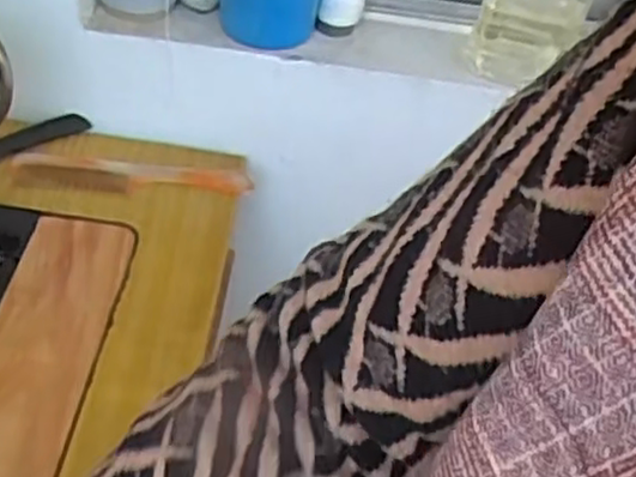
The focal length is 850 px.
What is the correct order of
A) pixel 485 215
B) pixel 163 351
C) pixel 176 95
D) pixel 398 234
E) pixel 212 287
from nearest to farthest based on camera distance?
pixel 485 215
pixel 398 234
pixel 163 351
pixel 212 287
pixel 176 95

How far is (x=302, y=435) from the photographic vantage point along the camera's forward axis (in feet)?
1.02

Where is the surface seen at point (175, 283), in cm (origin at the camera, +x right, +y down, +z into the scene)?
(-12.0, 3.8, 71.1)

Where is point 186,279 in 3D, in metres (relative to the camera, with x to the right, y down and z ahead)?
(-0.112, 0.035, 0.717)

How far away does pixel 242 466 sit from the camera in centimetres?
30.7

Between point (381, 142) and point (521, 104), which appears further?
point (381, 142)

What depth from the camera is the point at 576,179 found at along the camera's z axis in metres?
0.23

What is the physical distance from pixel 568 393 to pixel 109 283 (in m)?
0.55

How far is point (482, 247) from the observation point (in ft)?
0.84

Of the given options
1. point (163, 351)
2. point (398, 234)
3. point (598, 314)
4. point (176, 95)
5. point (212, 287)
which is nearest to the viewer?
point (598, 314)

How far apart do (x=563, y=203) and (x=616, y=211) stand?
0.128ft

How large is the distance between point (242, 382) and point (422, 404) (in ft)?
0.23

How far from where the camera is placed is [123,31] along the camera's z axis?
792mm

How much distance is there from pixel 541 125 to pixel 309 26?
0.60m

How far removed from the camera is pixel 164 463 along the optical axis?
31.6 cm

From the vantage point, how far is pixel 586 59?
0.804 feet

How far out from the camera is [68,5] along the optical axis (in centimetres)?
76.5

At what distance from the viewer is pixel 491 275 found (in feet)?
0.83

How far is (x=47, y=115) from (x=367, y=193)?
0.33 m

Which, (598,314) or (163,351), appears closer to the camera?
(598,314)

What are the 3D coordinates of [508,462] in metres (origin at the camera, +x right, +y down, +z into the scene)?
(0.045, 0.054, 0.211)

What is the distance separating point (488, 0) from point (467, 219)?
567mm

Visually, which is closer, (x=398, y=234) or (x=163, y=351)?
(x=398, y=234)
